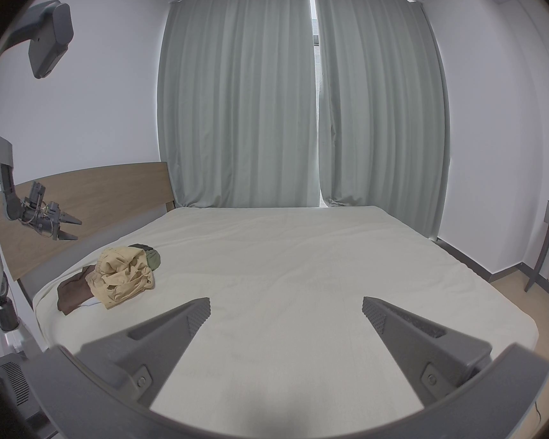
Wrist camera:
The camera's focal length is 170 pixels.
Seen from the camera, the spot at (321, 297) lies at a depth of 0.44 m.
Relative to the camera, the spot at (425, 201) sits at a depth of 1.23 m.
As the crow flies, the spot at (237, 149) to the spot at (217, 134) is 0.23 m.
